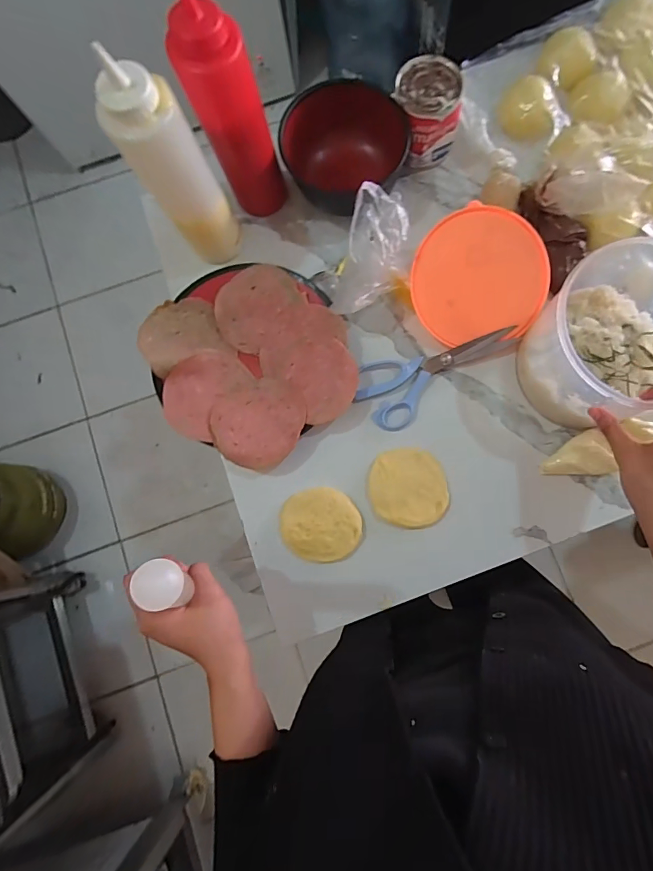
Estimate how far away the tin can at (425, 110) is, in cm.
49.7
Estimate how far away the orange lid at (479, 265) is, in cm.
47.1
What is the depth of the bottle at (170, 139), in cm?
41.9
